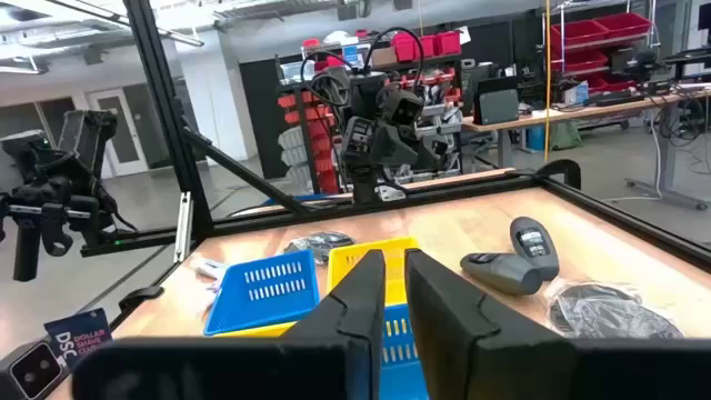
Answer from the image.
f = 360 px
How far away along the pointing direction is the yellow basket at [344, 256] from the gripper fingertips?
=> Approximately 330 mm.
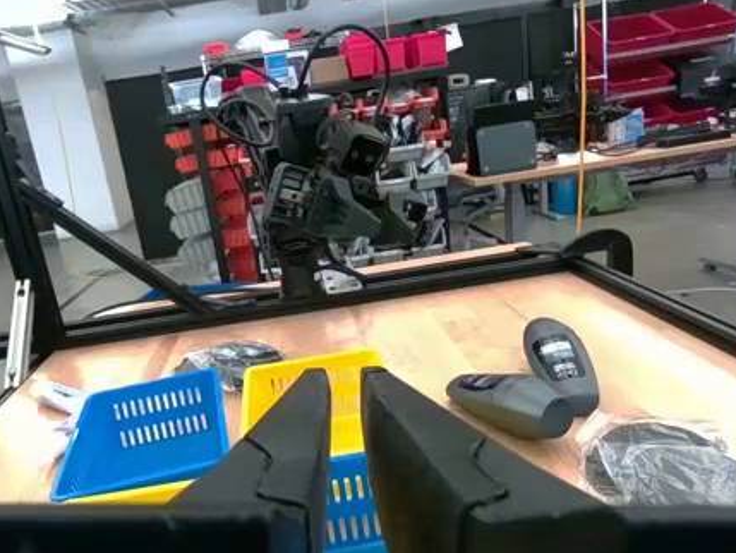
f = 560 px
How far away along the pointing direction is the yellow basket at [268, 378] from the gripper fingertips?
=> Approximately 330 mm.
